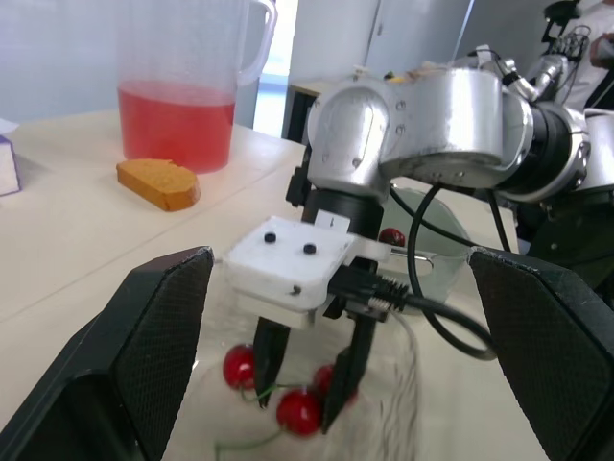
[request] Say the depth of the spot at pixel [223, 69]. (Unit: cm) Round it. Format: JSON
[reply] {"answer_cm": 54}
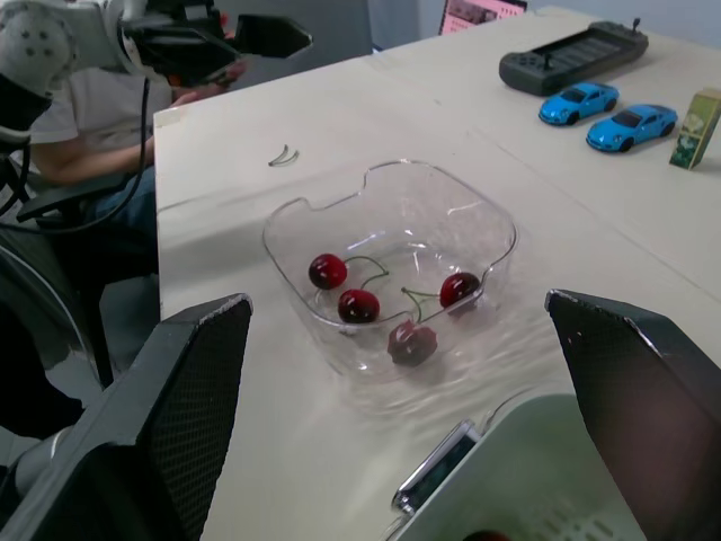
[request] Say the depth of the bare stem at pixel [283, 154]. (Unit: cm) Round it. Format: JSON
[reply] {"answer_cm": 57}
